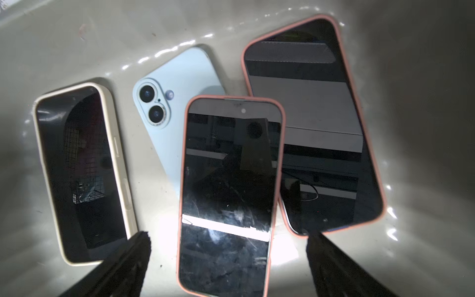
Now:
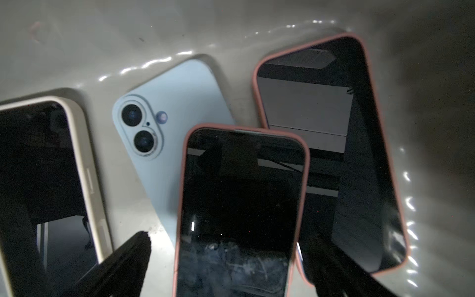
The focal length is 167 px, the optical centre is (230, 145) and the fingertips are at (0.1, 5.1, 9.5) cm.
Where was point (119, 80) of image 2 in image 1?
[137, 68]
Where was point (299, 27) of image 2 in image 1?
[280, 14]
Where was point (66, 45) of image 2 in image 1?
[101, 42]
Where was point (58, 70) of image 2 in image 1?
[93, 62]
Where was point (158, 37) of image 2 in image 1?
[166, 30]
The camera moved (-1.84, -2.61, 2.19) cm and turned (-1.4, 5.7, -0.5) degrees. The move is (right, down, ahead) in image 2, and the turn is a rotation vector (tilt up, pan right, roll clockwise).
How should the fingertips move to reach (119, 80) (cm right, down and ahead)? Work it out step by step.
In image 1: (137, 68)
Lens distortion: small, but non-square pixels can throw off triangulation
Depth by eye: about 11.3 cm
Right of the camera: about -7.5 cm
Down from the camera: about -4.2 cm
From the fingertips = (right, down, depth) - fingertips = (-7.5, -4.2, 11.3) - (0.1, 5.1, 9.5) = (-7.6, -9.3, 1.8) cm
Would closing now pinch that exact spot? no
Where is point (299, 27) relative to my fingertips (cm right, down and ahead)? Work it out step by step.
In image 1: (280, 14)
Lens distortion: small
With the camera's turn undone = (280, 14) rotated by (1.4, -5.7, 0.5) degrees = (264, 11)
Parallax in x = 264 - 299 = -35 px
Pixels from centre = 264 - 230 = 34 px
Depth = (focal length * move right - pixels from centre * move ahead) / parallax = (167 * (-1.84) - 34 * 2.19) / (-35) = (-307.28 - 74.46) / (-35) = -381.74 / (-35) = 10.9 cm
Right of the camera: about 4.6 cm
Down from the camera: about -7.2 cm
From the fingertips = (right, down, depth) - fingertips = (4.6, -7.2, 10.9) - (0.1, 5.1, 9.5) = (4.5, -12.3, 1.4) cm
Would closing now pinch that exact spot? no
